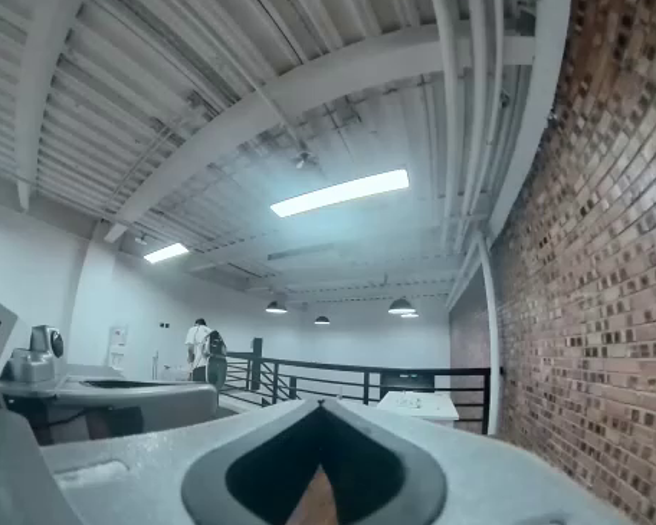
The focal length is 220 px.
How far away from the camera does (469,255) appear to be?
2921 mm

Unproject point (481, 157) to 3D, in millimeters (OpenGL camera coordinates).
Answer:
(1232, 880, -1504)

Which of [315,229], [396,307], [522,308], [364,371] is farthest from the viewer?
[396,307]

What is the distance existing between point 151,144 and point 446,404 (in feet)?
12.11

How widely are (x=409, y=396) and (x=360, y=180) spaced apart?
196.7cm

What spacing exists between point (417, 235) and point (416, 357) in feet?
15.96

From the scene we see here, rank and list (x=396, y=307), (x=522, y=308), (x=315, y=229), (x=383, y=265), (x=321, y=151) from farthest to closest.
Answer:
(x=383, y=265)
(x=396, y=307)
(x=315, y=229)
(x=321, y=151)
(x=522, y=308)

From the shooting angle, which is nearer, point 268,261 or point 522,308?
point 522,308

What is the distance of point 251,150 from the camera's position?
2.03 metres

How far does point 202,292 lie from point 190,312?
22.93 inches

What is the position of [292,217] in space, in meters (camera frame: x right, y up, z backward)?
(-0.523, 0.673, -3.225)

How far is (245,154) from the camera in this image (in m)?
2.08

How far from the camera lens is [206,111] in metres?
1.56

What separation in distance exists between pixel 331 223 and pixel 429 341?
5.57m

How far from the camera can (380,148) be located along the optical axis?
202.0 cm

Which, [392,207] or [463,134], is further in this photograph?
[392,207]

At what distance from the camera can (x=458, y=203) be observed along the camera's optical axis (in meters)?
2.52

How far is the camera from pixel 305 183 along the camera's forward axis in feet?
8.27

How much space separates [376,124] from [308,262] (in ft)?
8.54

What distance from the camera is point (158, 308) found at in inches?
151.72

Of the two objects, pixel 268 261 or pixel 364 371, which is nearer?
pixel 364 371

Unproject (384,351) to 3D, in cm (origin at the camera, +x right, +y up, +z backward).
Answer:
(192.3, -294.8, -674.2)

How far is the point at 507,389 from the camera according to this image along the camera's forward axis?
1660 mm
